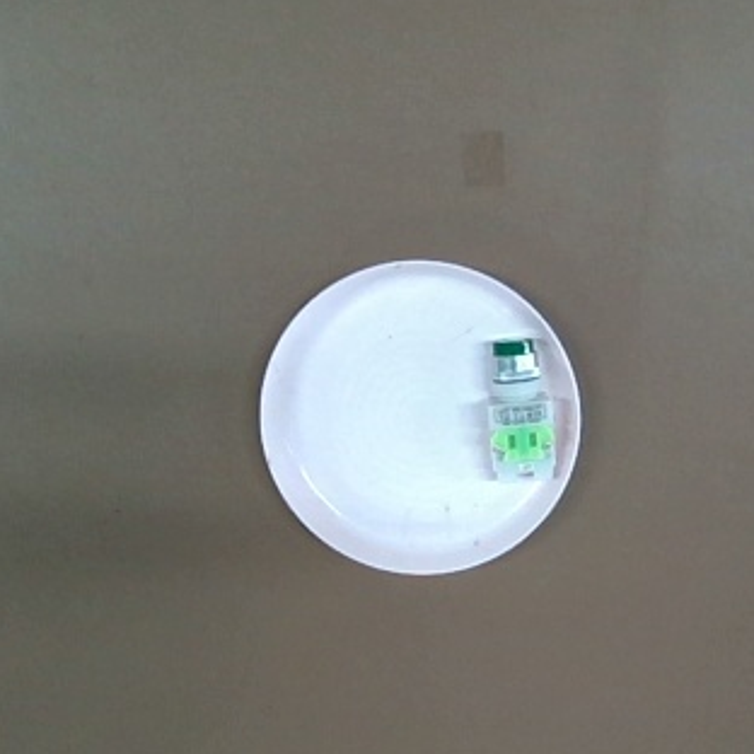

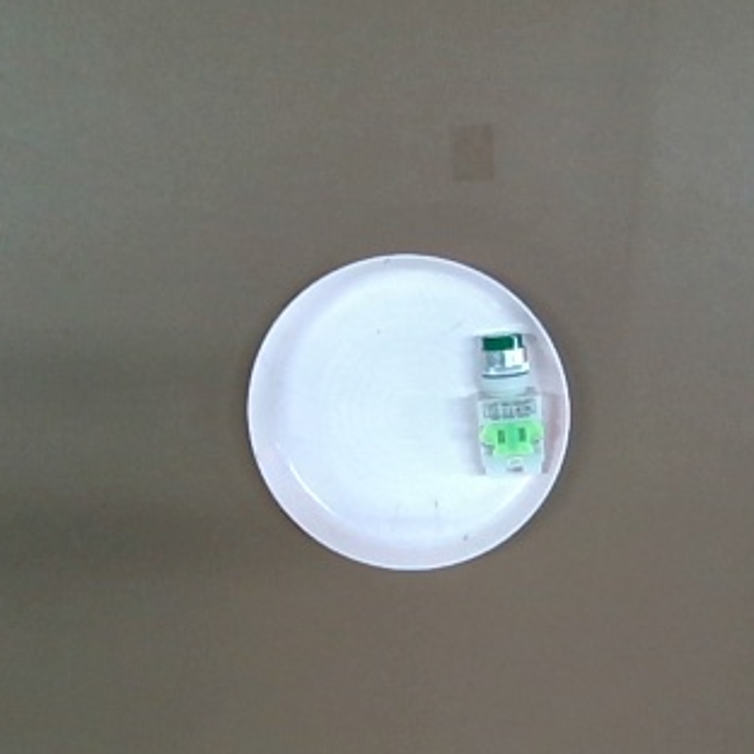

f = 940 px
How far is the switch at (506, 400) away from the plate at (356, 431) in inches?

3.7 in.

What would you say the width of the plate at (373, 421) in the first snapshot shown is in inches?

7.4 in.

